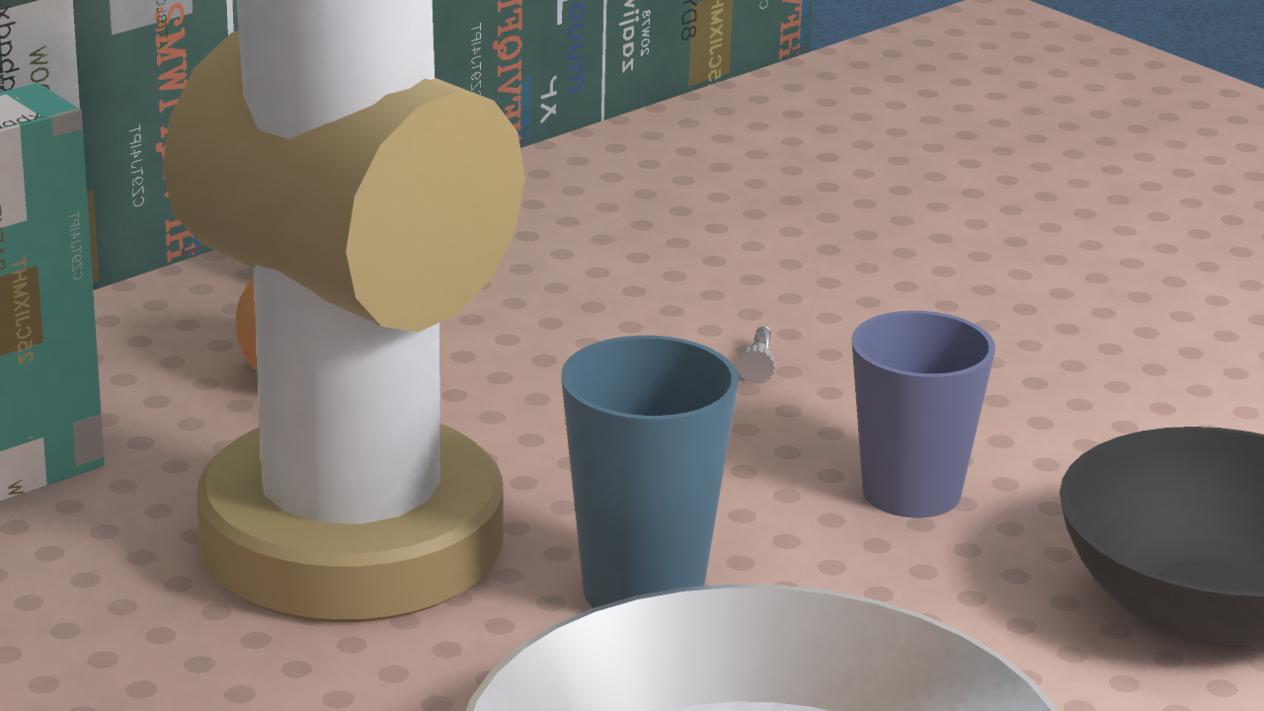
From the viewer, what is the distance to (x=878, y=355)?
4.676 feet

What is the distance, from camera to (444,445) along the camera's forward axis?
1394 mm

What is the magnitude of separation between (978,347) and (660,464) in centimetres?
20.4

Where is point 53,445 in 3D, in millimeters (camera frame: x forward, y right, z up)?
(1415, -269, -42)

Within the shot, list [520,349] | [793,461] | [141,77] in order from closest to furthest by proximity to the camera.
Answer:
[793,461] < [520,349] < [141,77]

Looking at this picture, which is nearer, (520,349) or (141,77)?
(520,349)

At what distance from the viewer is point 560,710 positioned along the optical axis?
4.054 ft

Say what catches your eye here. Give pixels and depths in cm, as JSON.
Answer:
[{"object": "bolt", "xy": [757, 358], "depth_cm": 152.2}]

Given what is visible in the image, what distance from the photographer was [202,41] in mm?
1826

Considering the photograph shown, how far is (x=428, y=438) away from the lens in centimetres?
133.6

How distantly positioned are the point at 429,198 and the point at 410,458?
13.3 cm

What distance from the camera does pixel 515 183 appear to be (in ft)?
4.25

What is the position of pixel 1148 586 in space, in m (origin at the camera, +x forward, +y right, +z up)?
(1.284, 0.218, -0.097)

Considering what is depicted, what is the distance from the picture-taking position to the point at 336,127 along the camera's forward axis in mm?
1237

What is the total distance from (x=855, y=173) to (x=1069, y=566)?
17.09 inches

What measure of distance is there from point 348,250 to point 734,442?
30.8cm

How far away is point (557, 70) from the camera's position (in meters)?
2.04

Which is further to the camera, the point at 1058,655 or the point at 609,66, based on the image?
the point at 609,66
